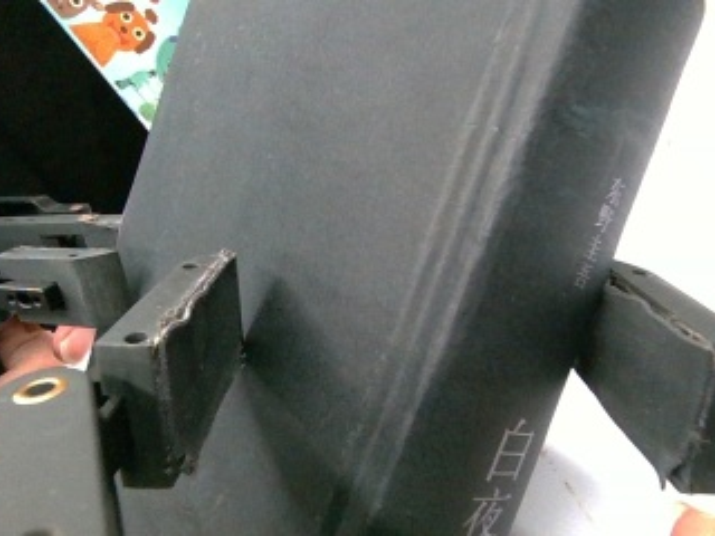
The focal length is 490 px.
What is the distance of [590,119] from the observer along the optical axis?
0.06m

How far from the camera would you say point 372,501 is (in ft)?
0.26

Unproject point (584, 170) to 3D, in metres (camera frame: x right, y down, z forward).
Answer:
(0.031, -0.013, 0.066)

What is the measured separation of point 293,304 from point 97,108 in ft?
3.88

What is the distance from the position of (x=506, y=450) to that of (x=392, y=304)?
0.04m

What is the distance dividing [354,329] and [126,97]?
27.3 cm

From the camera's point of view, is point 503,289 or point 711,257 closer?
point 503,289

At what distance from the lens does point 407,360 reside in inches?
2.78

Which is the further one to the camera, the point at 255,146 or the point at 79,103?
the point at 79,103

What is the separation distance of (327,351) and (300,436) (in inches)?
0.58

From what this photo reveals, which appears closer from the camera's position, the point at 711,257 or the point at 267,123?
the point at 267,123

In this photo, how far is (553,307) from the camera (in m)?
0.07

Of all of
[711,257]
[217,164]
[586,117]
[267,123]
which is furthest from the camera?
[711,257]

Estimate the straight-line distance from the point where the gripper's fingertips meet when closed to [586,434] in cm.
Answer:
9.4

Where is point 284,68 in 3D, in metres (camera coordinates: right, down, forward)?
(-0.015, -0.042, 0.102)

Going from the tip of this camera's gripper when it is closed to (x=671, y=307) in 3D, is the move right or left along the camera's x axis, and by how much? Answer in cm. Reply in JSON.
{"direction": "right", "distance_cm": 3.6}

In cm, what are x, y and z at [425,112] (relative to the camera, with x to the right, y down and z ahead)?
(1.0, -2.3, 7.2)

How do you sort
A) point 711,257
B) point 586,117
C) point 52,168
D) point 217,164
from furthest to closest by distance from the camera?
point 52,168, point 711,257, point 217,164, point 586,117

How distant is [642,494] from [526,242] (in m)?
0.12

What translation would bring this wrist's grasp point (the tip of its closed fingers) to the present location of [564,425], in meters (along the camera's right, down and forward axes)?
(0.060, 0.048, 0.053)

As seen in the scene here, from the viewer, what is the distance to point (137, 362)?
6.4 cm

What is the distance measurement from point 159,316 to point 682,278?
185 mm

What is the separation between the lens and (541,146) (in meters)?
0.06

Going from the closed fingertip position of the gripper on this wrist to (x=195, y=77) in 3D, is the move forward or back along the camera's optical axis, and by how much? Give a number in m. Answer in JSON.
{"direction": "forward", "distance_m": 0.044}

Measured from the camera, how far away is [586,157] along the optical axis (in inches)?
2.57

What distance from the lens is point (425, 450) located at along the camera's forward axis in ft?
0.26

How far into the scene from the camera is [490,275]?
6.4cm
